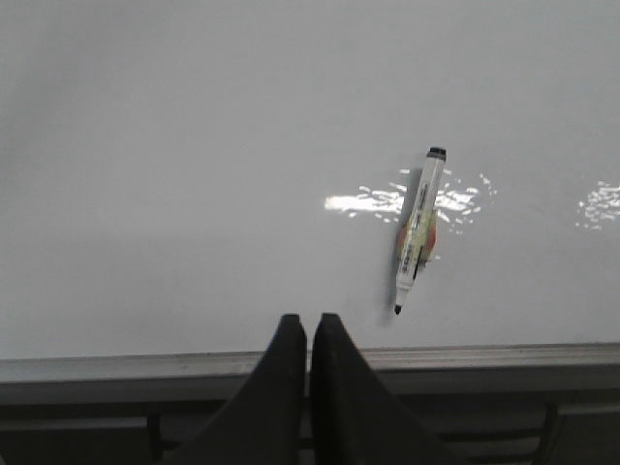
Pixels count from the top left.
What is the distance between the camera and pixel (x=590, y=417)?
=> 49.3 cm.
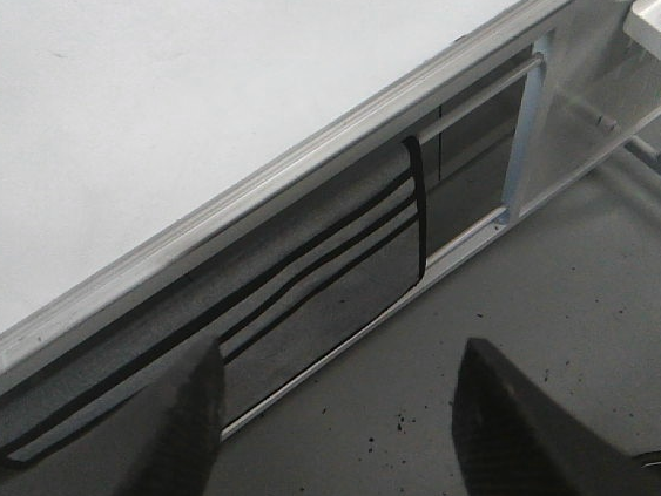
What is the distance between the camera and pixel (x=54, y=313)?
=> 31.4 cm.
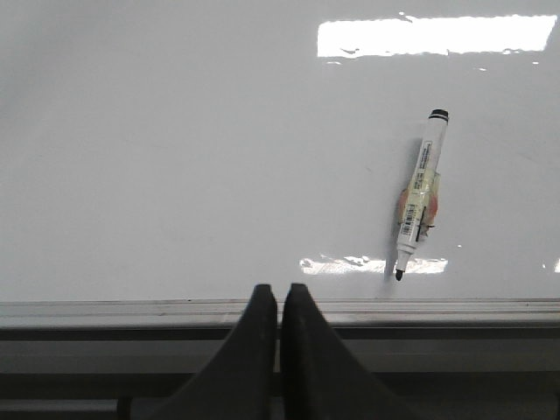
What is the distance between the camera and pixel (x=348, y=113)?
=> 36.9 cm.
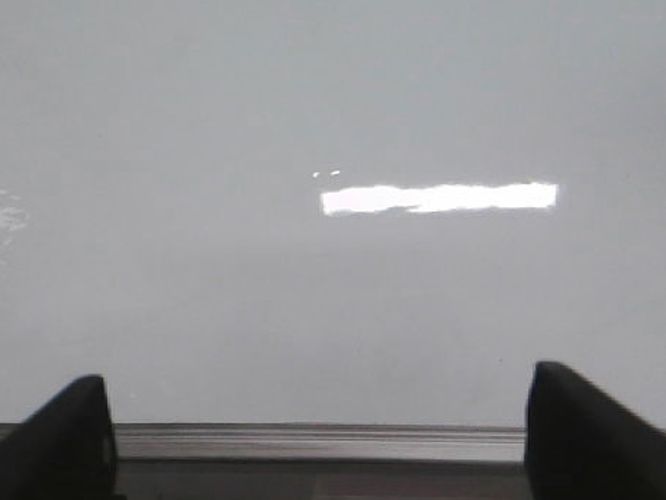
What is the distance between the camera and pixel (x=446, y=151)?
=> 35.5 cm.
